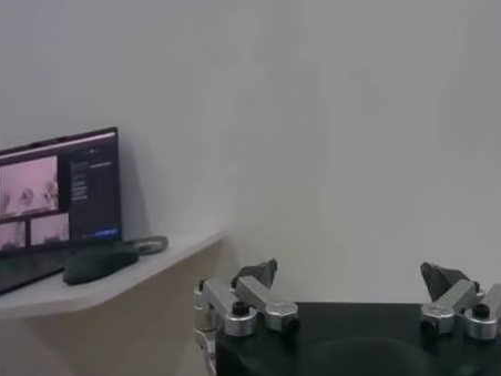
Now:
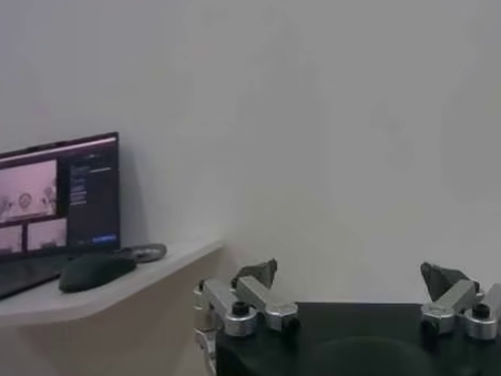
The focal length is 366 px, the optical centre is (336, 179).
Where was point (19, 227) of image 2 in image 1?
[22, 223]
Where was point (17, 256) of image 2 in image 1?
[21, 251]
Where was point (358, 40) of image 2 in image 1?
[354, 31]
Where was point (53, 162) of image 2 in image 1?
[54, 158]
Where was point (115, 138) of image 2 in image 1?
[115, 132]
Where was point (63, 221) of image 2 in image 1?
[65, 216]
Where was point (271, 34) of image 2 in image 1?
[267, 27]
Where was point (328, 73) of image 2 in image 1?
[325, 65]
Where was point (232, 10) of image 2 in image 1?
[228, 3]
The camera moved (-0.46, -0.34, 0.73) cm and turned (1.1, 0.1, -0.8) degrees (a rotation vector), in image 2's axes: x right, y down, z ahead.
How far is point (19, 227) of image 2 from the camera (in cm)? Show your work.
In image 1: (22, 223)
Lens distortion: small
With the camera's turn undone = (22, 223) rotated by (-1.1, -0.1, 0.8) degrees = (20, 226)
Parallax in x = 20 - 19 = 1 px, too small to triangulate
Depth ≈ 80.4 cm
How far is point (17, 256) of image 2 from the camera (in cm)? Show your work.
In image 1: (21, 251)
Lens distortion: small
With the camera's turn undone = (21, 251) rotated by (-1.1, -0.1, 0.8) degrees = (18, 254)
Parallax in y = 254 - 256 = -2 px, too small to triangulate
Depth ≈ 79.8 cm
